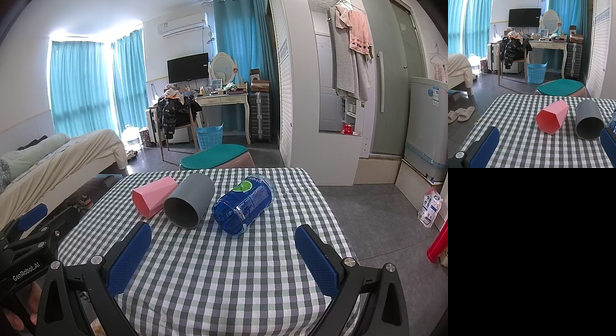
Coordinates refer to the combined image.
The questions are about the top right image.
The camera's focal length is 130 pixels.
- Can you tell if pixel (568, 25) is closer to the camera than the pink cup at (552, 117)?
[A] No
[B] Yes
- A
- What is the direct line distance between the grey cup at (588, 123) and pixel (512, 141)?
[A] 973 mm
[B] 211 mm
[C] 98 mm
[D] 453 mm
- B
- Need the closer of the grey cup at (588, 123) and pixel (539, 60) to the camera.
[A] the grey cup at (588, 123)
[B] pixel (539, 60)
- A
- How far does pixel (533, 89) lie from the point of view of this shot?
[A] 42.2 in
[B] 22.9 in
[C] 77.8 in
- C
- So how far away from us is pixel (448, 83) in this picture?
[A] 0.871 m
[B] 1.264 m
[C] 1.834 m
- B
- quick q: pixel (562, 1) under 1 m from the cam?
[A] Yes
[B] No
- B
